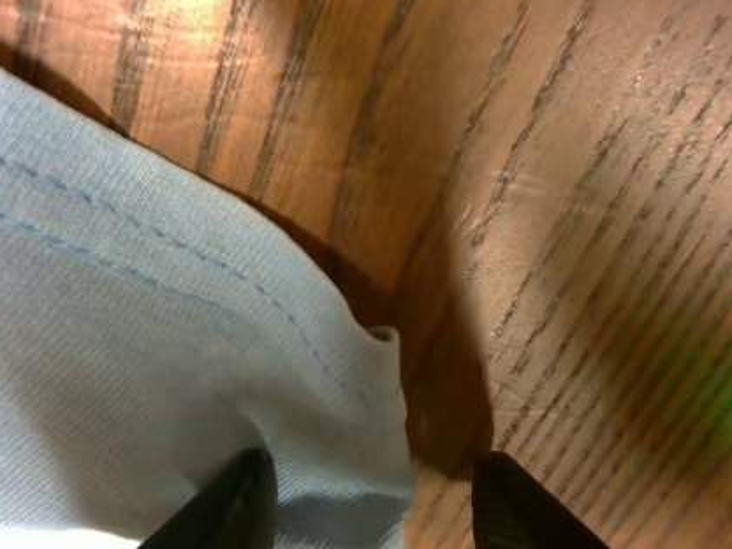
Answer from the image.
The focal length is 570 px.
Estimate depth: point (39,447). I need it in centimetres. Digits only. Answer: 8.5
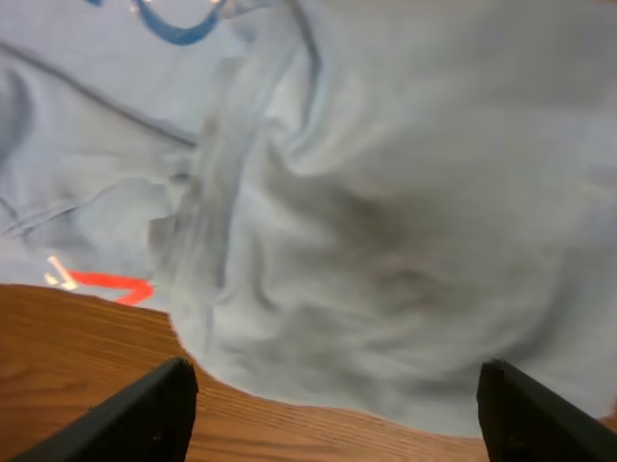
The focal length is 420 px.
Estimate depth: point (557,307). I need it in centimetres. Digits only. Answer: 18.3
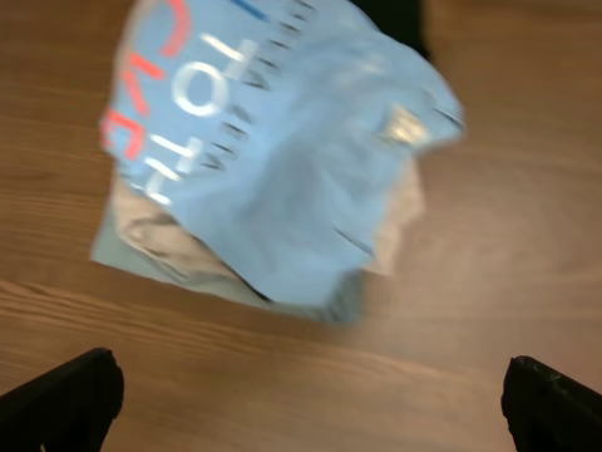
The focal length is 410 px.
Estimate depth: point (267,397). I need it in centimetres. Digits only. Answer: 39.8
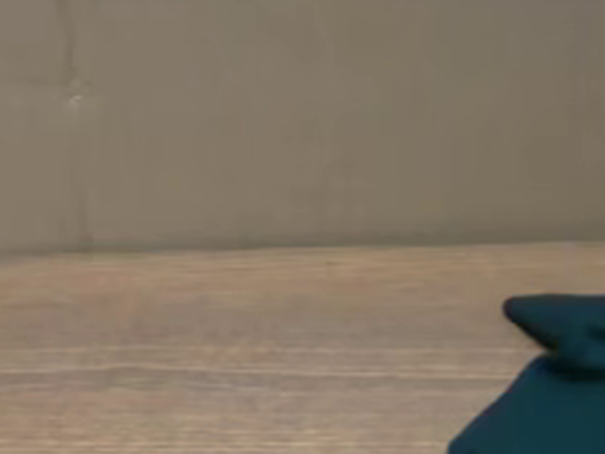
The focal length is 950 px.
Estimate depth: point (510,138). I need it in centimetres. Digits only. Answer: 61.5
